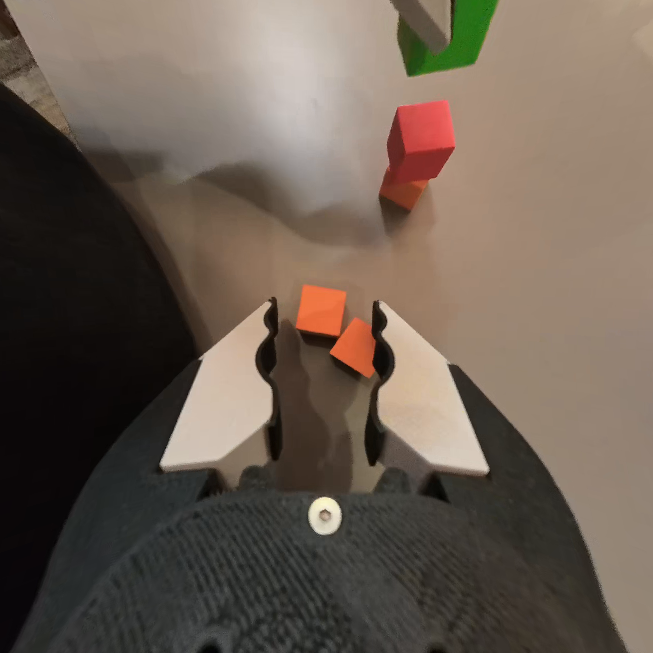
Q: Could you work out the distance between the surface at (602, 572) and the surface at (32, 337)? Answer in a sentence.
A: A string stretched from the surface at (602, 572) to the surface at (32, 337) would measure 309 millimetres.
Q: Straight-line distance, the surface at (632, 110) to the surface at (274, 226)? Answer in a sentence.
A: From the surface at (632, 110) to the surface at (274, 226) it is 256 millimetres.
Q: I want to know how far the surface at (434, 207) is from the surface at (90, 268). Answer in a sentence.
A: The distance separating the surface at (434, 207) and the surface at (90, 268) is roughly 199 millimetres.
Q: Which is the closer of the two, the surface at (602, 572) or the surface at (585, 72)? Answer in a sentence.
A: Of the surface at (602, 572) and the surface at (585, 72), the camera is closer to the surface at (602, 572).
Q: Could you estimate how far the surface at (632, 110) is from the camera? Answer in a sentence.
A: The photo places the surface at (632, 110) at a depth of 187 millimetres.
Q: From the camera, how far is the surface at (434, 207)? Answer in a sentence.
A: In camera coordinates, the surface at (434, 207) has a depth of 183 millimetres.
